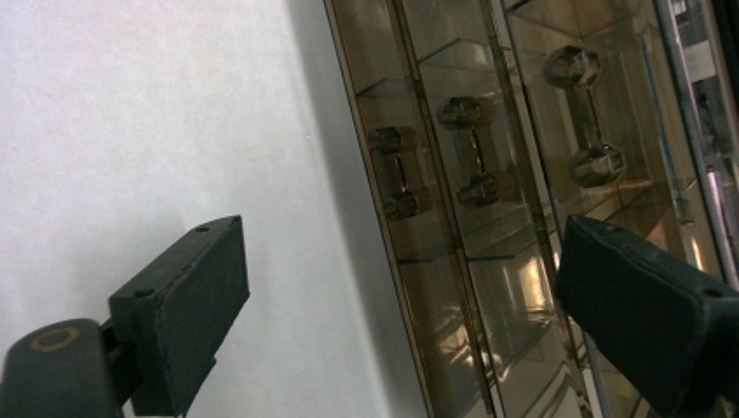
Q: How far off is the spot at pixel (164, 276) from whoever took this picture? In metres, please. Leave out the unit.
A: 0.065
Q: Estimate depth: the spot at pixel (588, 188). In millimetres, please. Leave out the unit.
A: 94
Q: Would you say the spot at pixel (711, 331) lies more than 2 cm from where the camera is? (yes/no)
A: Yes
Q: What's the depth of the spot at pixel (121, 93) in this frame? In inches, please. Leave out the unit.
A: 4.1
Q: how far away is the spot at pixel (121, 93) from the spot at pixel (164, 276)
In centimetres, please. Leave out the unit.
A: 6.8
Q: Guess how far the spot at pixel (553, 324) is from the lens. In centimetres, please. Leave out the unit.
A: 11.6
